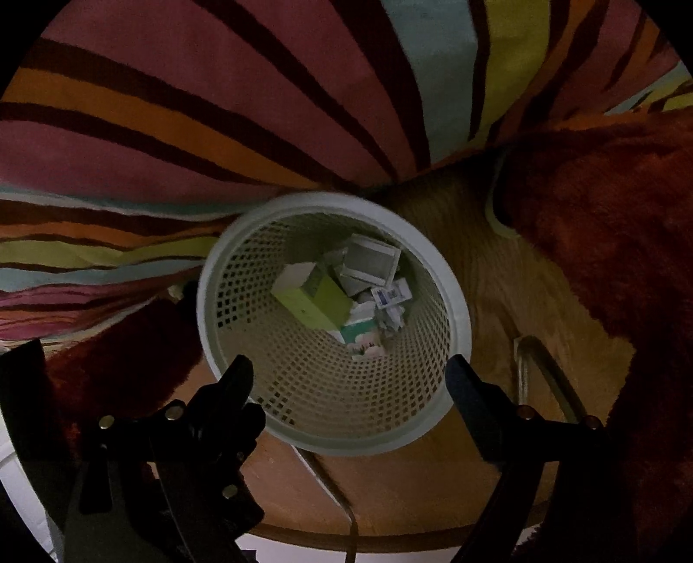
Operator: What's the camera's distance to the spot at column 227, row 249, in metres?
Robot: around 0.216 m
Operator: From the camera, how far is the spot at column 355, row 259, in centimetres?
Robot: around 30.4 cm
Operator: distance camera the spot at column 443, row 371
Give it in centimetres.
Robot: around 20.9 cm
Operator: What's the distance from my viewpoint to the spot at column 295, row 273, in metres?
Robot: around 0.308 m
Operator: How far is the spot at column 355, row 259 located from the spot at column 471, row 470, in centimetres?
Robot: around 56.4 cm
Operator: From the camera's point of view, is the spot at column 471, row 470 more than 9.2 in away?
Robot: yes
